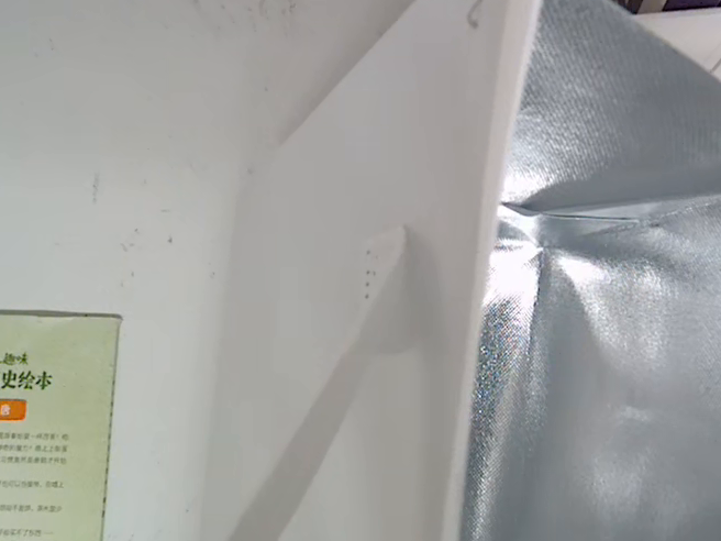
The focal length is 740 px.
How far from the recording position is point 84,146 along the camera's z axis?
1.438 feet

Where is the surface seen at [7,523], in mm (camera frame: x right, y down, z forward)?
(-183, 124, 416)

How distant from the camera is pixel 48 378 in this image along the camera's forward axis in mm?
424

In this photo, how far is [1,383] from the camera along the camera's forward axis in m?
0.425

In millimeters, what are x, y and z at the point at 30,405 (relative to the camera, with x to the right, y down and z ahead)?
(-175, 67, 422)

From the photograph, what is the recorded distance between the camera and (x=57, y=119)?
0.442 m

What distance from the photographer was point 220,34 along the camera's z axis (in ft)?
1.438

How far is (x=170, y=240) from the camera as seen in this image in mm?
427

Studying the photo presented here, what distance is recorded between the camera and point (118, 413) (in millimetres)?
419

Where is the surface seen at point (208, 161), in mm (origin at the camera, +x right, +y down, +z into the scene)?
(-84, -59, 430)

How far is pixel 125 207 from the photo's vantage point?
0.432 meters

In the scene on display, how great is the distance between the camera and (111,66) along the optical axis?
0.442 m
